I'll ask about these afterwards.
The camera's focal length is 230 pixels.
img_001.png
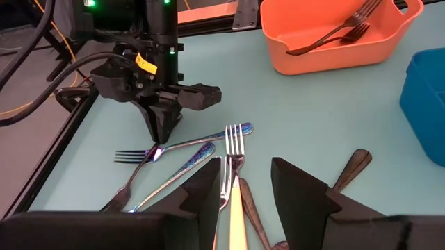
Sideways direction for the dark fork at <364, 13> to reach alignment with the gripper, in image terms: left.
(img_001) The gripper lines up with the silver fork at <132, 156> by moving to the left.
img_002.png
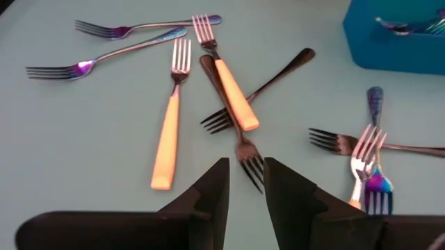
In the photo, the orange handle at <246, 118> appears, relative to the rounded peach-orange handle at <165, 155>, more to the right.
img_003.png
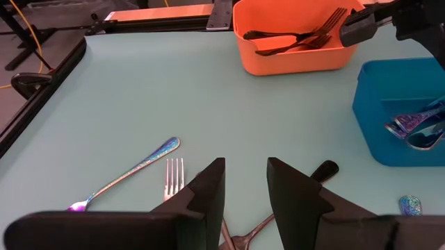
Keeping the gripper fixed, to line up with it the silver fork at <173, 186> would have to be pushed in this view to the right.
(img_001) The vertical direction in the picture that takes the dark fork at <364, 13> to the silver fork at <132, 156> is down.
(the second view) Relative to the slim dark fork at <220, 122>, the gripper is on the right.
